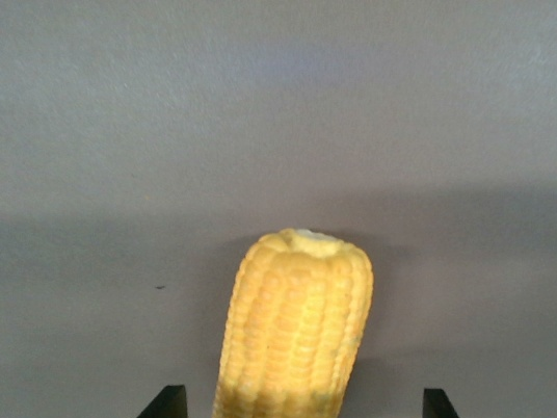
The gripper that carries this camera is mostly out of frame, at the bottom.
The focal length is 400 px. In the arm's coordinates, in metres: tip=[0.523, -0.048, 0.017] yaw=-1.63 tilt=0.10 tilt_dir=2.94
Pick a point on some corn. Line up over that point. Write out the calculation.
Corn: at (296, 333)
Where the gripper would land: (308, 397)
Error right in the picture ≈ -0.001 m
Error up in the picture ≈ 0.038 m
Picture right, in the arm's axes = (cos(yaw), sin(yaw)) = (cos(-1.63), sin(-1.63)) = (-0.059, -0.998)
Picture up, in the arm's axes = (-sin(yaw), cos(yaw)) = (0.998, -0.059)
Move = error right × picture right + error up × picture up = -0.001 × (-0.059, -0.998) + 0.038 × (0.998, -0.059) = (0.038, -0.001) m
Goal = tip + move = (0.523, -0.048) + (0.038, -0.001) = (0.561, -0.049) m
Distance to move = √(0.038² + (-0.001)²) = 0.038 m
Already lined up (within 0.02 m)? 0.038 ≥ 0.02, so no
